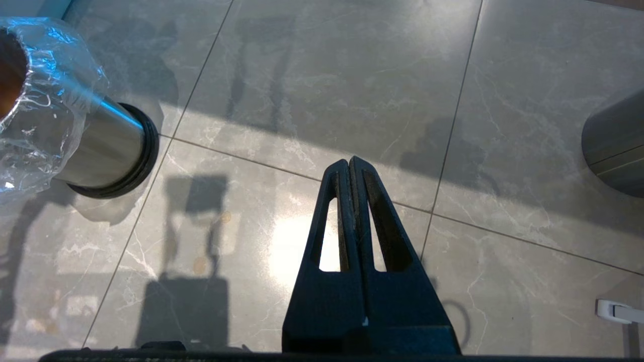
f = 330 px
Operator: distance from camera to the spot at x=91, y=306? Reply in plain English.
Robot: The estimated depth of the spot at x=91, y=306 from the camera is 65.2 cm.
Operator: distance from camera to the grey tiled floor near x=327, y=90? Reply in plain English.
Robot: The estimated depth of the grey tiled floor near x=327, y=90 from the camera is 72.5 cm.
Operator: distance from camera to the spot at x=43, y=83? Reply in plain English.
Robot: The estimated depth of the spot at x=43, y=83 from the camera is 45.3 cm.
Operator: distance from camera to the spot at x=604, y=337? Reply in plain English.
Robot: The estimated depth of the spot at x=604, y=337 from the camera is 58.2 cm.
